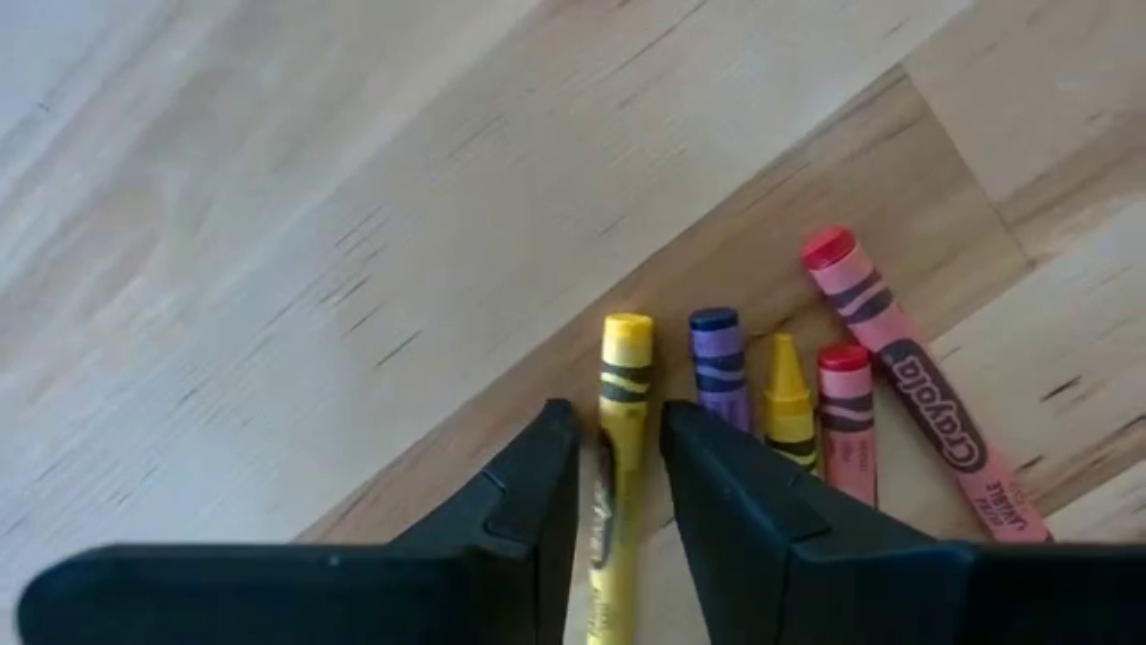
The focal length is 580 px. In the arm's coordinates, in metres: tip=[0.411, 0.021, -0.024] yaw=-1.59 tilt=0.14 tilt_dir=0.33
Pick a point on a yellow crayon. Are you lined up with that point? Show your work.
Yellow crayon: pixel (624, 430)
Where the gripper would land: (630, 428)
Offset right in the picture ≈ -0.002 m
Offset up in the picture ≈ 0.006 m
Picture right, in the arm's axes = (cos(yaw), sin(yaw)) = (cos(-1.59), sin(-1.59)) = (-0.019, -1.000)
Picture up, in the arm's axes = (-sin(yaw), cos(yaw)) = (1.000, -0.019)
Move = offset right × picture right + offset up × picture up = -0.002 × (-0.019, -1.000) + 0.006 × (1.000, -0.019) = (0.006, 0.002) m
Target = tip + move = (0.411, 0.021) + (0.006, 0.002) = (0.417, 0.023) m
Length of the move = √(0.006² + 0.002²) = 0.006 m
Lined up (within 0.02 m)? 0.006 < 0.02, so yes
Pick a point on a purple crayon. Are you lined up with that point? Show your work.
Purple crayon: pixel (718, 359)
Where the gripper would land: (630, 428)
Offset right in the picture ≈ 0.013 m
Offset up in the picture ≈ 0.019 m
Picture right, in the arm's axes = (cos(yaw), sin(yaw)) = (cos(-1.59), sin(-1.59)) = (-0.019, -1.000)
Picture up, in the arm's axes = (-sin(yaw), cos(yaw)) = (1.000, -0.019)
Move = offset right × picture right + offset up × picture up = 0.013 × (-0.019, -1.000) + 0.019 × (1.000, -0.019) = (0.019, -0.013) m
Target = tip + move = (0.411, 0.021) + (0.019, -0.013) = (0.430, 0.008) m
Length of the move = √(0.019² + (-0.013)²) = 0.023 m
Lined up (within 0.02 m)? 0.023 ≥ 0.02, so no
